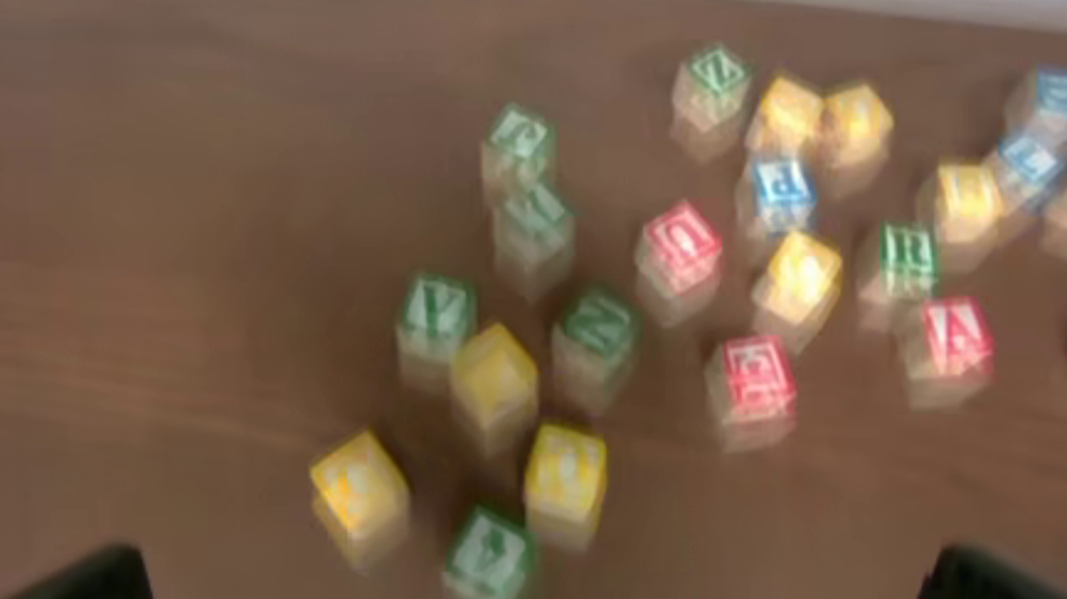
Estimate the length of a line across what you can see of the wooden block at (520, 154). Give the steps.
Real size: about 3.7 cm
Opposite edges: (481, 154), (553, 154)
Apparent size = 553 - 481 = 72 px
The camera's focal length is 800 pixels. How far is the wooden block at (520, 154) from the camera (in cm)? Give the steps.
Depth = focal length * real size / apparent size = 800 * 3.7 / 72 = 41.1 cm
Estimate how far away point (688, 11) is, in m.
0.51
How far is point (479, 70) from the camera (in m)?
0.47
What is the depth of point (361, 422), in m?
0.37
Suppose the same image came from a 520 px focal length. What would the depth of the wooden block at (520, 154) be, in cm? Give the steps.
Depth = focal length * real size / apparent size = 520 * 3.7 / 72 = 26.7 cm
